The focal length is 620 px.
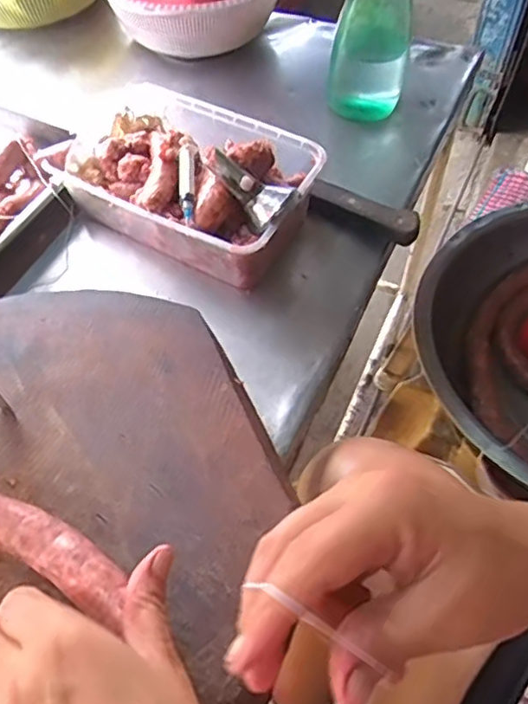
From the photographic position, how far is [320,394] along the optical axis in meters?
0.550

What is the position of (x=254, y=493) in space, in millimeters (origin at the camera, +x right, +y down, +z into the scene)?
(-6, 86, 398)

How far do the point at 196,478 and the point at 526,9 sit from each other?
1630 mm

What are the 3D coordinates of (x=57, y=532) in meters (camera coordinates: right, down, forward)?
(-0.121, 0.104, 0.368)

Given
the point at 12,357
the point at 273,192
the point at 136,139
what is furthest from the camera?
the point at 136,139

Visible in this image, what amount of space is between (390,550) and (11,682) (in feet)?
0.537

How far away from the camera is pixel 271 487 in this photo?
0.402m

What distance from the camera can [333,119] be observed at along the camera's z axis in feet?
2.333

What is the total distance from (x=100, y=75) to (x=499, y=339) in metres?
0.710

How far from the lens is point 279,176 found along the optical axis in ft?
2.027

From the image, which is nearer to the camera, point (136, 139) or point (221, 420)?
point (221, 420)

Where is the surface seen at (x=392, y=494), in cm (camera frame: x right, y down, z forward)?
(4.8, 5.3, 24.8)

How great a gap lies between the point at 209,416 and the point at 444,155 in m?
0.681

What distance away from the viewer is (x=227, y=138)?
2.092 feet

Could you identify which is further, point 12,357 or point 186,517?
point 12,357

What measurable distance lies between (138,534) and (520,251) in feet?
2.255

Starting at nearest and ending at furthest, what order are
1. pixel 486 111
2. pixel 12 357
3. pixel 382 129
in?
pixel 12 357, pixel 382 129, pixel 486 111

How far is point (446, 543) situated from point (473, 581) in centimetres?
1.7

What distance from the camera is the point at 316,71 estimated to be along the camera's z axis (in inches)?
30.09

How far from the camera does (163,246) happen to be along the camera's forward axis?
605mm

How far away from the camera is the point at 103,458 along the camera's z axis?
41.2 centimetres

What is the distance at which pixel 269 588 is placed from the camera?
0.242 m

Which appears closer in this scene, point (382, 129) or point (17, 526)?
point (17, 526)
